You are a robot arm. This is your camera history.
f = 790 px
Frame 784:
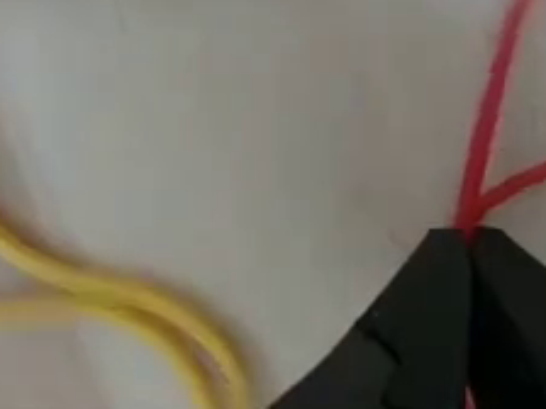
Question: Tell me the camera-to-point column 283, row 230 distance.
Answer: 0.113 metres

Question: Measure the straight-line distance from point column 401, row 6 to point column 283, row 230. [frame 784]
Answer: 0.035 metres

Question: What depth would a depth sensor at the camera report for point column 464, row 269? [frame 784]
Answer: 0.088 metres

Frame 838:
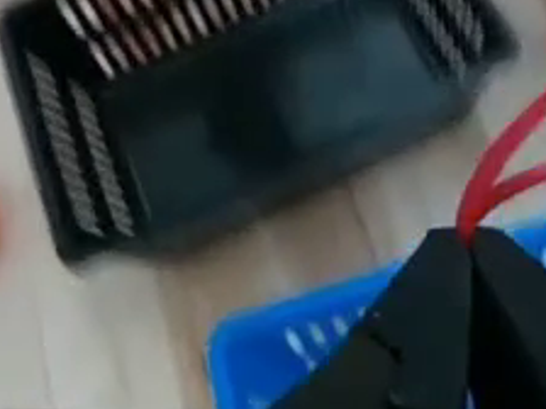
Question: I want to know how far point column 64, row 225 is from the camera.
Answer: 0.255 metres

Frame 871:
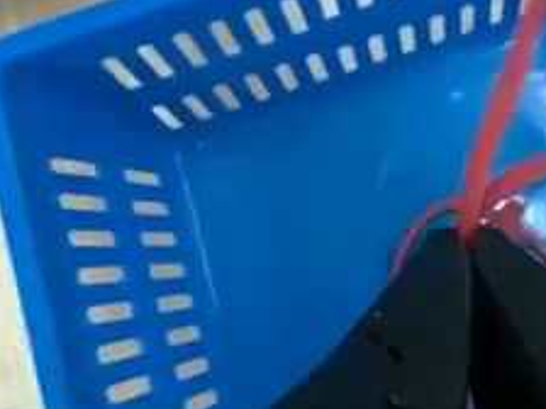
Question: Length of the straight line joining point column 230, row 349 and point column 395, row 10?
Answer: 0.084 metres

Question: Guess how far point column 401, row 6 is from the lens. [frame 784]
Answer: 0.101 metres

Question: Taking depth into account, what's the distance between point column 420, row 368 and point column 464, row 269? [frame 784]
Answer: 0.025 metres

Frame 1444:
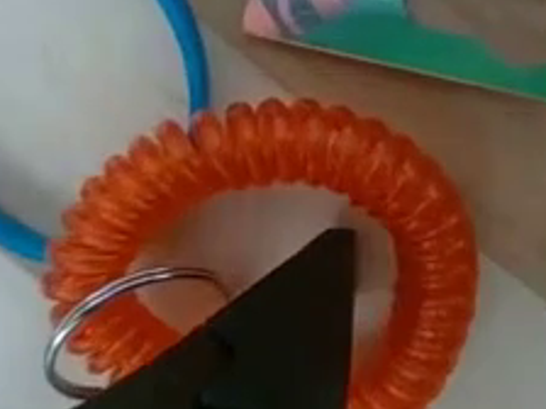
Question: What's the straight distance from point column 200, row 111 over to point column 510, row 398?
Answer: 0.061 metres

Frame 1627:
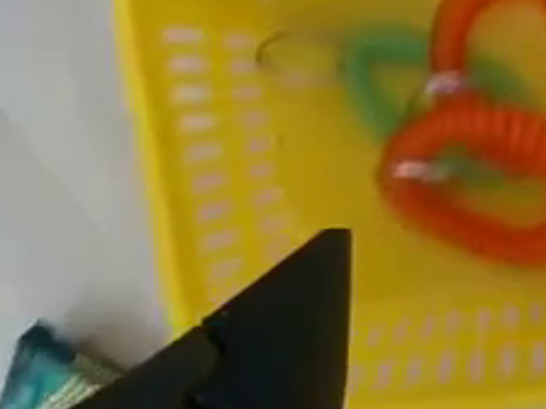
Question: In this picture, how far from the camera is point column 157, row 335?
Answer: 0.247 metres

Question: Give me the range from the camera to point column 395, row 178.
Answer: 0.199 metres

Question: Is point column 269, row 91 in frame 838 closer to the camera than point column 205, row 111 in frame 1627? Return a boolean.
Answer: false

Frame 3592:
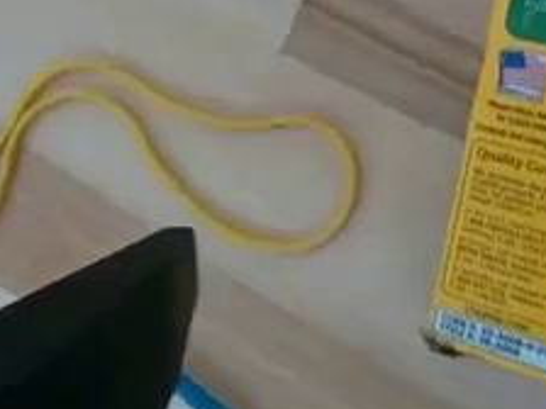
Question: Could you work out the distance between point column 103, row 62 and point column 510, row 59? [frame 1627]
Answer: 0.121 metres

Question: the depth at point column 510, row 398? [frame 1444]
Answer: 0.115 metres

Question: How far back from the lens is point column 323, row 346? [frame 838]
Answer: 0.242 metres

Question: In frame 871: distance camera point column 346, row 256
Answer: 0.182 metres

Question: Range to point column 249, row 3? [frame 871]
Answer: 0.143 metres

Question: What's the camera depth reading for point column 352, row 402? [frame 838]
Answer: 0.061 metres

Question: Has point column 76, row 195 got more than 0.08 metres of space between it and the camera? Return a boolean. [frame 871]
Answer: true

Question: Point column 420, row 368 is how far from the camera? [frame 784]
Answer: 0.066 metres

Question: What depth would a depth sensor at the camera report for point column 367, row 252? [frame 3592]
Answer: 0.177 metres

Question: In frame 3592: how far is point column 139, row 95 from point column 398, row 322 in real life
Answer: 0.080 metres

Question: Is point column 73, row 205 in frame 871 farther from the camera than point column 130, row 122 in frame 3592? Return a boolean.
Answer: false

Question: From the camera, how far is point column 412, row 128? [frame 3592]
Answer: 0.166 metres

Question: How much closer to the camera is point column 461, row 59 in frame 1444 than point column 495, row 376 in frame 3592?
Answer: 0.075 metres

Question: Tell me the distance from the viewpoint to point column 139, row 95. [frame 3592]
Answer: 0.192 metres

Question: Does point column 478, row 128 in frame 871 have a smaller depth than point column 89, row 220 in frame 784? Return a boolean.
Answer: false

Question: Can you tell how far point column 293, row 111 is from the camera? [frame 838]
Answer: 0.310 metres

